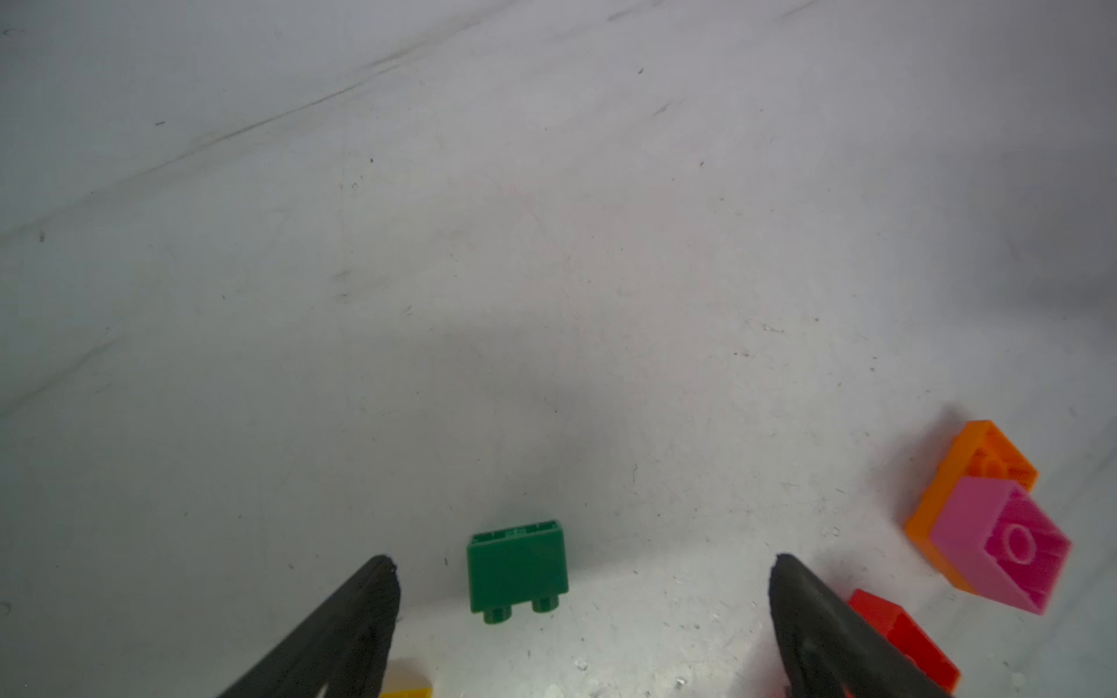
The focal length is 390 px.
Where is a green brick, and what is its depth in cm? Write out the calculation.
Pixel: (518, 558)
Endpoints: (469, 581), (565, 564)
Span in the image = √((565 − 469)² + (581 − 564)²) = 97 px
True span ≈ 3.1 cm
Distance = focal length × true span ÷ span in the image = 390 × 3.1 ÷ 97 = 12.5 cm
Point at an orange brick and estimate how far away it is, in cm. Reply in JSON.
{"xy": [983, 454], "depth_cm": 17.8}
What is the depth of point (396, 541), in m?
0.134
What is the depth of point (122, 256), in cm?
13.4
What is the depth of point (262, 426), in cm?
13.3
